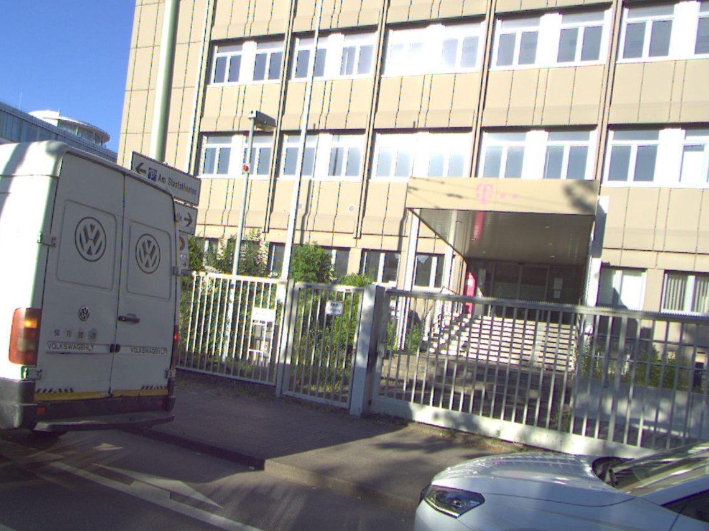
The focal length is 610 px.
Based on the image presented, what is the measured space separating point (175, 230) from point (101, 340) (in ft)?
4.53

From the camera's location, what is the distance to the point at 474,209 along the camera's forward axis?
1691cm

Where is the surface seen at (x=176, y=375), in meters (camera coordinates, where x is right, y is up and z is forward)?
(-1.71, -1.01, 5.67)

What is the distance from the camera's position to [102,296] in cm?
479

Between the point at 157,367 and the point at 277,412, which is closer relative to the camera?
the point at 157,367

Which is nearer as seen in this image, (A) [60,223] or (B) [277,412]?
(A) [60,223]

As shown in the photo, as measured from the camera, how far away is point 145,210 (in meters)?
5.35

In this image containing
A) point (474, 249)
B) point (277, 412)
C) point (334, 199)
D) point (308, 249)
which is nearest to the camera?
point (277, 412)

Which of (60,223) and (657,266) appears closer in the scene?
(60,223)

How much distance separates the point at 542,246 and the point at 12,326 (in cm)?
1945

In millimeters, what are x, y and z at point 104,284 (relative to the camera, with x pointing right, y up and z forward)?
(-2046, -145, 4810)

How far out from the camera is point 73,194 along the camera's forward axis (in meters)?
4.55

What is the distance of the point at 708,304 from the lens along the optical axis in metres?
24.4

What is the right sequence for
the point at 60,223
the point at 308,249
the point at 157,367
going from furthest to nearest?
the point at 308,249 > the point at 157,367 > the point at 60,223

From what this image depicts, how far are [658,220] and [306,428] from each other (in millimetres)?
20789

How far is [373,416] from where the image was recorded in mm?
9421

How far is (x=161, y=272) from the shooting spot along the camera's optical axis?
552cm

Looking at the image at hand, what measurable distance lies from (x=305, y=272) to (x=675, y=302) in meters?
14.0

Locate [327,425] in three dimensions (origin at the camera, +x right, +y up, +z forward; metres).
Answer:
(-0.39, -2.21, 8.68)

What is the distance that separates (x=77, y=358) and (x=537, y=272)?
77.9ft

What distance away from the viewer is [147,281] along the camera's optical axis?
533 cm

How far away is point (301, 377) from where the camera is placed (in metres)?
12.0

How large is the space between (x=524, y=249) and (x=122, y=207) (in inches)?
757
